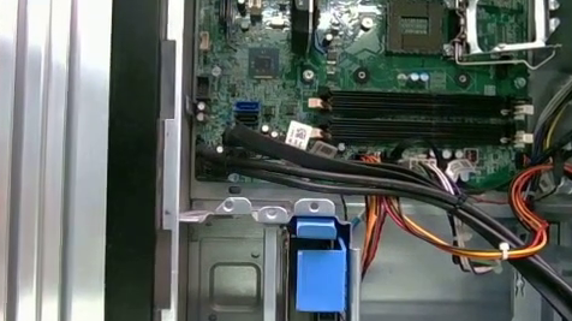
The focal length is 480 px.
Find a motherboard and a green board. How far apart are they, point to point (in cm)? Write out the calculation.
Motherboard: pixel (329, 25), depth ~ 34.6 cm
Green board: pixel (246, 61), depth ~ 34.3 cm
Difference across the image ~ 6.6 cm
Depth difference = 34.6 - 34.3 = 0.3 cm
Distance = sqrt(difference across the image**2 + depth difference**2) = sqrt(6.6**2 + 0.3**2) = 6.6 cm
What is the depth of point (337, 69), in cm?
34.5
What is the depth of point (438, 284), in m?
0.36
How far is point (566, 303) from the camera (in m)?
0.25
